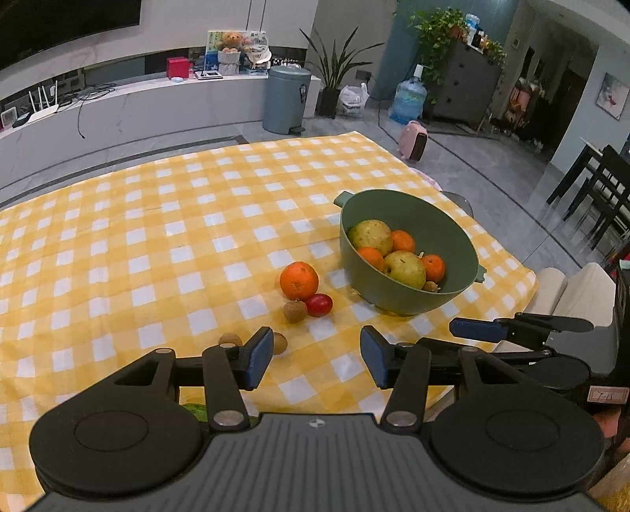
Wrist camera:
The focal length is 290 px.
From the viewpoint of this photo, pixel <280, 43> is 162 centimetres away.
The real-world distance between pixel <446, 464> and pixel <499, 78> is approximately 397 centimetres.
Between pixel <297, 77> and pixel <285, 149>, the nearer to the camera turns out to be pixel <285, 149>.
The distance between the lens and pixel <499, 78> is 248 centimetres.
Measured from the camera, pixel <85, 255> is 33 centimetres away.
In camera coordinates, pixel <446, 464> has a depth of 4 centimetres.
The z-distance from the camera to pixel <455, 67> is 213 centimetres.
